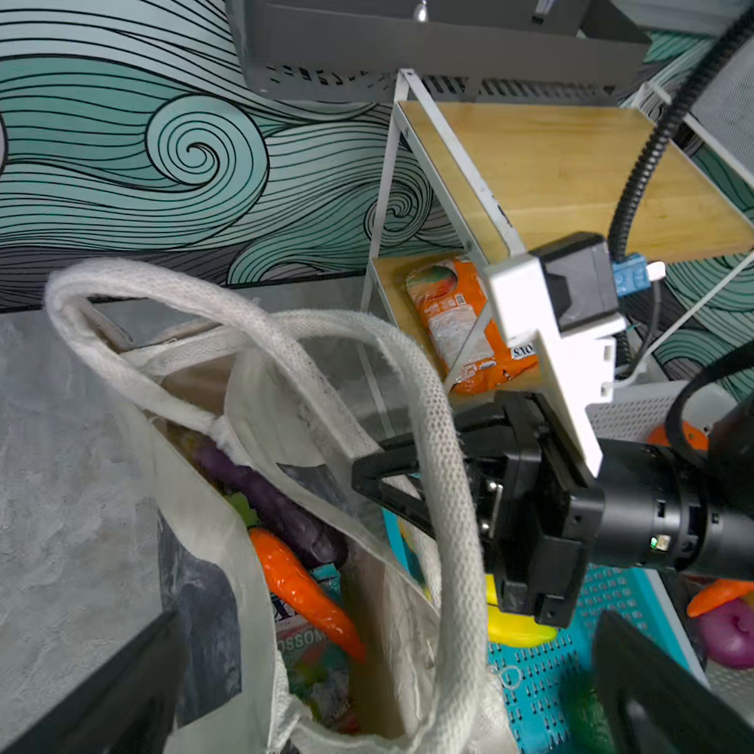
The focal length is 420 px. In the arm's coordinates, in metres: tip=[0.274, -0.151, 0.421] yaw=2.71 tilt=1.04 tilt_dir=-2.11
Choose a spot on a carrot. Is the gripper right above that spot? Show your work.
Carrot: at (290, 582)
Where the gripper would land: (314, 666)
Error right in the image ≈ -0.027 m
Error up in the image ≈ 0.060 m
Image right, in the arm's axes = (cos(yaw), sin(yaw)) = (cos(2.71), sin(2.71)) = (-0.908, 0.418)
Image up, in the arm's axes = (-sin(yaw), cos(yaw)) = (-0.418, -0.908)
Move = error right · image right + error up · image up = -0.027 · (-0.908, 0.418) + 0.060 · (-0.418, -0.908) = (-0.001, -0.066) m
Goal = tip + move = (0.274, -0.151) + (-0.001, -0.066) = (0.273, -0.217) m
Distance to move = √((-0.001)² + (-0.066)²) = 0.066 m
Lined up (within 0.02 m)? 0.066 ≥ 0.02, so no
